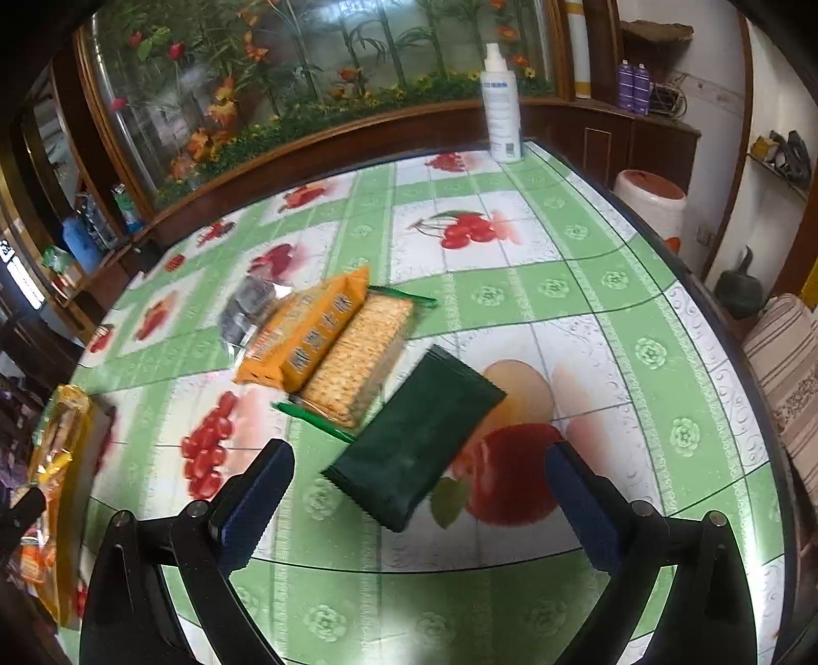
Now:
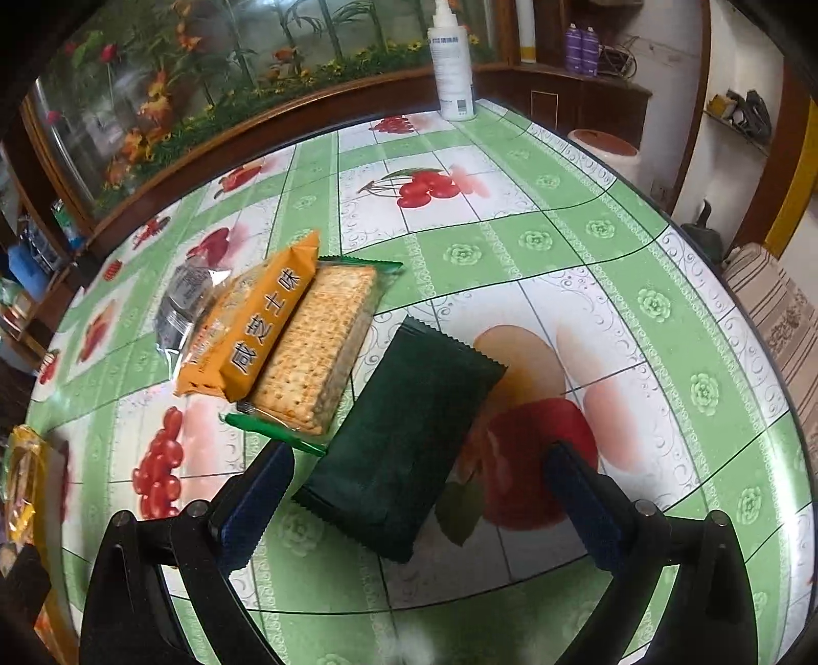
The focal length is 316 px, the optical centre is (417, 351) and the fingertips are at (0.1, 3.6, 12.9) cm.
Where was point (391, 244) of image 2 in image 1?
[430, 280]
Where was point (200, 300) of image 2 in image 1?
[265, 308]
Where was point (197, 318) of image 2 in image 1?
[261, 322]
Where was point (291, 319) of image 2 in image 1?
[340, 335]
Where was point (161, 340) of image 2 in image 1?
[226, 335]
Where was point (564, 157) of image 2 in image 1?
[594, 208]
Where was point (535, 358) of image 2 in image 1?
[532, 389]
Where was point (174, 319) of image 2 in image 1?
[240, 320]
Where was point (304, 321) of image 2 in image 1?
[350, 338]
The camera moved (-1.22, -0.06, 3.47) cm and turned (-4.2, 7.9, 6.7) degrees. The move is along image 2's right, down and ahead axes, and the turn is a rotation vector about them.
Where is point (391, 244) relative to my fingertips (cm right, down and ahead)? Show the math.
Same point in image 1: (430, 280)
Lens distortion: too large to triangulate
Depth ≈ 18.7 cm
Right of the camera ≈ -1.6 cm
Down from the camera ≈ -6.7 cm
From the fingertips = (right, down, depth) − fingertips = (-1.6, -6.7, 18.7) − (0.1, 3.6, 12.9) = (-1.7, -10.3, 5.8) cm
Is that point where the fingertips would close? no
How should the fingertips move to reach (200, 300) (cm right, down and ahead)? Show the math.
Same point in image 1: (265, 308)
Lens distortion: too large to triangulate
Depth ≈ 15.3 cm
Right of the camera ≈ -12.8 cm
Down from the camera ≈ -3.0 cm
From the fingertips = (right, down, depth) − fingertips = (-12.8, -3.0, 15.3) − (0.1, 3.6, 12.9) = (-12.9, -6.6, 2.4) cm
Is that point where the fingertips would close? no
